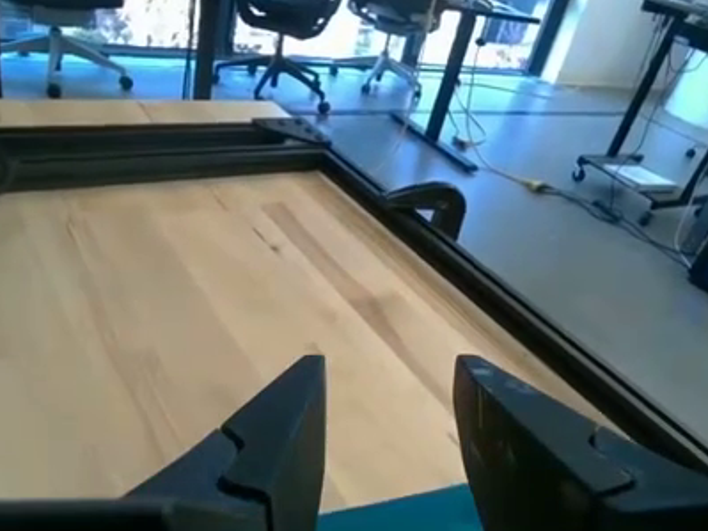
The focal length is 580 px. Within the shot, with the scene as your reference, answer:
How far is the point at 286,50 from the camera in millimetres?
3486

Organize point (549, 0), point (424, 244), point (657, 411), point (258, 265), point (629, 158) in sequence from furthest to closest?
point (549, 0), point (629, 158), point (424, 244), point (258, 265), point (657, 411)

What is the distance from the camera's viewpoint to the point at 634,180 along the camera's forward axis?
3.074 metres

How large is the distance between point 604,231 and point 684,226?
50.5 centimetres

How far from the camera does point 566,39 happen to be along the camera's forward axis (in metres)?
4.881

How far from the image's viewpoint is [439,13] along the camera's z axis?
2.780m

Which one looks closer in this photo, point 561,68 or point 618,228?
point 618,228

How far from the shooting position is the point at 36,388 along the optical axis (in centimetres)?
27.5

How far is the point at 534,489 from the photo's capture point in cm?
7.1

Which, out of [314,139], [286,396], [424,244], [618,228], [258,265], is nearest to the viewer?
[286,396]

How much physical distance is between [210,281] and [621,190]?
130.44 inches

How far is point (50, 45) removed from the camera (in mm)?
2817

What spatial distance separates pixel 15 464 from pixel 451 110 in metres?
3.728

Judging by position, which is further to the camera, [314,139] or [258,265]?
[314,139]

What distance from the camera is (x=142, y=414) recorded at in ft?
0.910

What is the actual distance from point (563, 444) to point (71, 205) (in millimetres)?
422

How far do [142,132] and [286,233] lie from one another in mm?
172

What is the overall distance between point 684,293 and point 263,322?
2570mm

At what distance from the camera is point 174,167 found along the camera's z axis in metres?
0.482

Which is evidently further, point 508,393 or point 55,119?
point 55,119

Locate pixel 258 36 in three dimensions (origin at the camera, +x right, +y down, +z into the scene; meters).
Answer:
(-0.554, -1.318, 3.334)

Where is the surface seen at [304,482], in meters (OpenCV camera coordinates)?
(-0.007, 0.030, 0.079)

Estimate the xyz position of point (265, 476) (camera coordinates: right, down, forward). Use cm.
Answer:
(-1.0, 2.3, 6.2)
